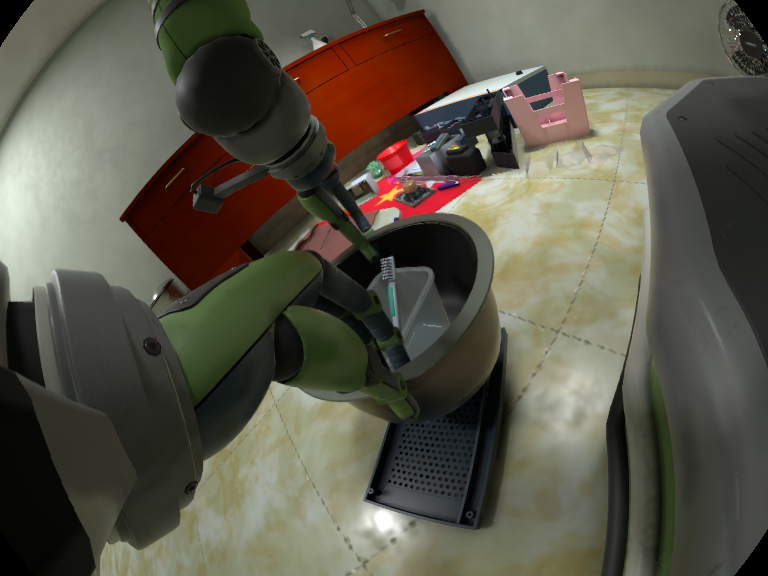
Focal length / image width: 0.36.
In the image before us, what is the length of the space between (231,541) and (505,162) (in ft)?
3.71

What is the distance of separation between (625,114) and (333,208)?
102.3 centimetres

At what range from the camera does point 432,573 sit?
17.9 centimetres

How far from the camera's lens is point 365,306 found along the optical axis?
0.17 metres

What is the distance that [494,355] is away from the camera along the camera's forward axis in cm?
24.2

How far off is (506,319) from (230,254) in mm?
1201

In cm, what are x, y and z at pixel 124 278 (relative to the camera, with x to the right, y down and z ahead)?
(-172.0, -6.3, 123.0)

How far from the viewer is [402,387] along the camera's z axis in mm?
155

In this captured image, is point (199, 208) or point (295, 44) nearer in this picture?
point (199, 208)

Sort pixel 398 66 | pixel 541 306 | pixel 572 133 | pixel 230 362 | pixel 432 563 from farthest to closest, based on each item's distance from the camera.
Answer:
1. pixel 398 66
2. pixel 572 133
3. pixel 541 306
4. pixel 432 563
5. pixel 230 362

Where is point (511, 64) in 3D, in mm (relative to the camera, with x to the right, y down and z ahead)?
(717, -1256, 1053)

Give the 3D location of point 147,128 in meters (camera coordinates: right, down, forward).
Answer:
(-1.441, -0.972, 1.011)

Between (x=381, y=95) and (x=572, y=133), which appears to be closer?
(x=572, y=133)

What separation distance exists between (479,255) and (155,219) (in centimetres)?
135.3

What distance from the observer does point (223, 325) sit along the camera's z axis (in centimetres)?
5.8

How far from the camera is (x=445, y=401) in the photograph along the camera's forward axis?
0.22 metres

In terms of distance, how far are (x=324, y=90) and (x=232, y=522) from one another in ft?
5.20

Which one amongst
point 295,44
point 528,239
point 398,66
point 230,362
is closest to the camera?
point 230,362

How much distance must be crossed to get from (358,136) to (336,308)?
1.29m

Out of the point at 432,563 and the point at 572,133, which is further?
the point at 572,133

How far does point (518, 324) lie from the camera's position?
1.178 feet

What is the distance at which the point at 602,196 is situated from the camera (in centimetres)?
40.4

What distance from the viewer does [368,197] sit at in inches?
46.18
